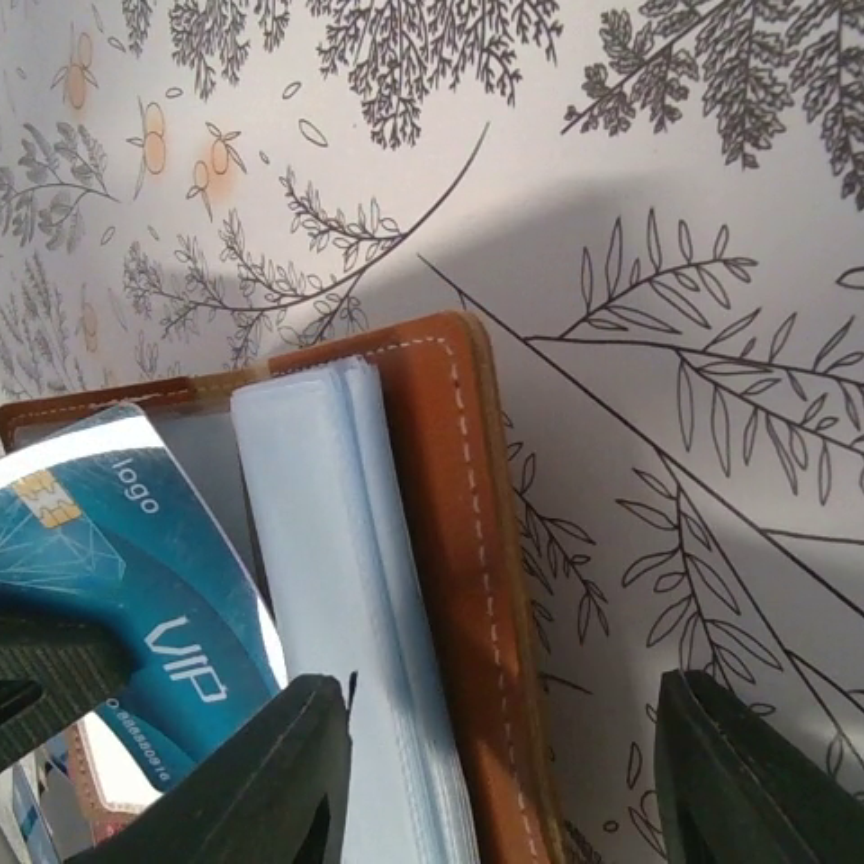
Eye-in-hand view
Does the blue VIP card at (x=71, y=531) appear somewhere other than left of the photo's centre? no
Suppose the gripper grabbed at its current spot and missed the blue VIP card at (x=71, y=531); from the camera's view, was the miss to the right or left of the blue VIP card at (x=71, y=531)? right
